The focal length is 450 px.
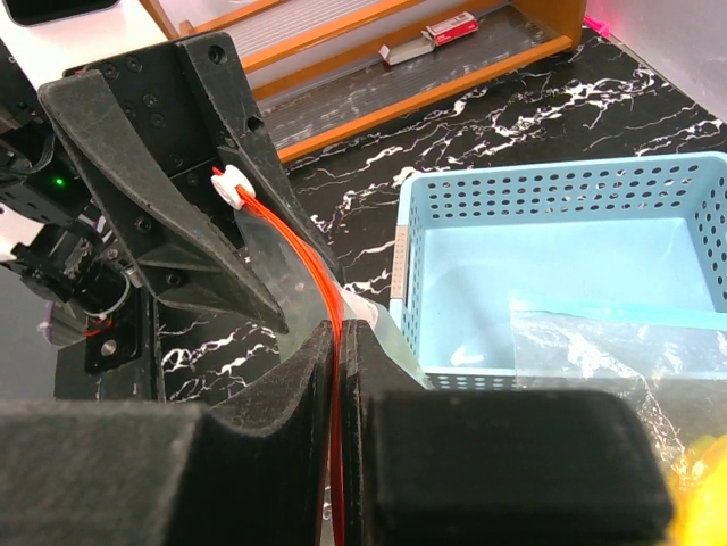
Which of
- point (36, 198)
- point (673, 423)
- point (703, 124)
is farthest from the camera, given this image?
point (703, 124)

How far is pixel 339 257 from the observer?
1.738 ft

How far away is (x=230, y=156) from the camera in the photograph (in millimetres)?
194

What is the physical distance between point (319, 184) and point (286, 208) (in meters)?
0.426

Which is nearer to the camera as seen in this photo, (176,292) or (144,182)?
(144,182)

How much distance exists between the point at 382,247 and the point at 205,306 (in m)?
0.338

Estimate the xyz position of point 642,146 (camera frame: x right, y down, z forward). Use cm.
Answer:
(32.3, -15.2, 51.3)

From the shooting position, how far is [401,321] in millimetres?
382

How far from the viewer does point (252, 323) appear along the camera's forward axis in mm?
508

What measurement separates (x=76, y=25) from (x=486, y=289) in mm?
391

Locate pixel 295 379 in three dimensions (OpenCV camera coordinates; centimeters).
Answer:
(-1.4, 2.1, 9.1)

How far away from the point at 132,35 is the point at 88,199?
0.145m

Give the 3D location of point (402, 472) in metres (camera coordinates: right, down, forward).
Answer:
(0.003, 0.015, 0.035)

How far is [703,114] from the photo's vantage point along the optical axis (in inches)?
20.38

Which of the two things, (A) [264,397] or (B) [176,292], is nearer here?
(A) [264,397]

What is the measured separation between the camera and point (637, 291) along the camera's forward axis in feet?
1.392

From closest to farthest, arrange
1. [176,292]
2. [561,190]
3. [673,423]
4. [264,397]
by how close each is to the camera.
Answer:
[264,397] → [176,292] → [673,423] → [561,190]

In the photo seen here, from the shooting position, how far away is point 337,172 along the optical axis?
60.5 centimetres

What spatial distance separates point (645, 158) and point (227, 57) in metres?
0.383

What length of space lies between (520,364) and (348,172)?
37.3 centimetres

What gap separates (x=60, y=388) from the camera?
0.523 m

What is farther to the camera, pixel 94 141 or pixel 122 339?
pixel 122 339

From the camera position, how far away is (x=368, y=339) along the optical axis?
0.119 meters
